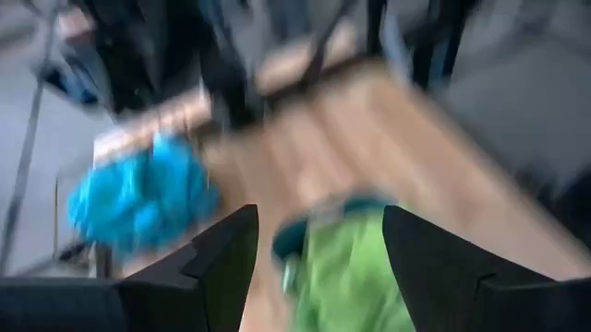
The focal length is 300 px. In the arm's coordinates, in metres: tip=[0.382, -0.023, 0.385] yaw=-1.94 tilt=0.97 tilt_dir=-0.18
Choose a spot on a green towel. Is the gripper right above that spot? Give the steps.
Green towel: pixel (345, 291)
Spot straight below the gripper: (380, 329)
Error right in the image: about -0.034 m
Error up in the image: about 0.037 m
Image right, in the arm's axes = (cos(yaw), sin(yaw)) = (cos(-1.94), sin(-1.94)) = (-0.361, -0.933)
Image up, in the arm's axes = (-sin(yaw), cos(yaw)) = (0.933, -0.361)
Move = error right * image right + error up * image up = -0.034 * (-0.361, -0.933) + 0.037 * (0.933, -0.361) = (0.047, 0.018) m
Target = tip + move = (0.382, -0.023) + (0.047, 0.018) = (0.429, -0.005) m
Length of the move = sqrt(0.047^2 + 0.018^2) = 0.050 m
Lined up (within 0.02 m)? 0.050 >= 0.02, so no
